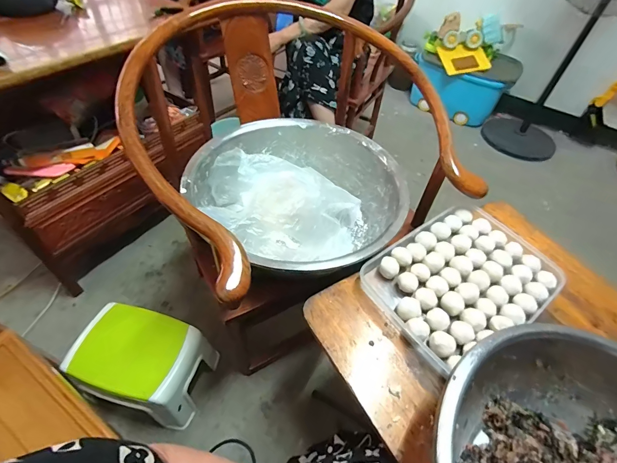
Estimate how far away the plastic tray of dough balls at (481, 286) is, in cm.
62.7
